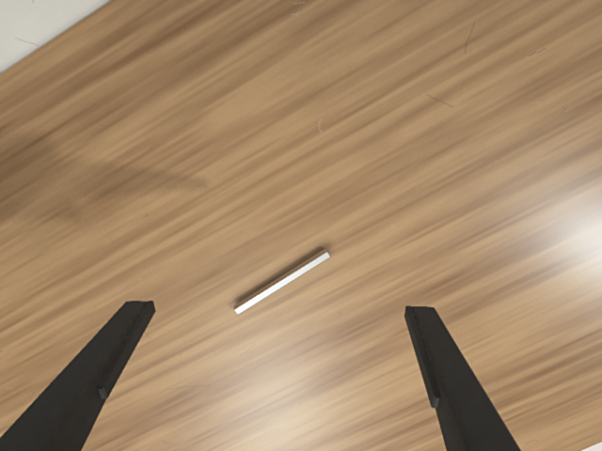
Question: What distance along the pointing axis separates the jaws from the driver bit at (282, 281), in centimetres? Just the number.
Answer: 7.3

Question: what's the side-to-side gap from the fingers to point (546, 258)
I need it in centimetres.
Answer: right: 13.2

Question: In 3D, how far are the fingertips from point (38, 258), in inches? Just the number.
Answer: 6.2

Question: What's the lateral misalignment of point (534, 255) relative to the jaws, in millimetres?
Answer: right: 126

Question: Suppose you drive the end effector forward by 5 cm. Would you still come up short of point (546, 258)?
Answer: Yep

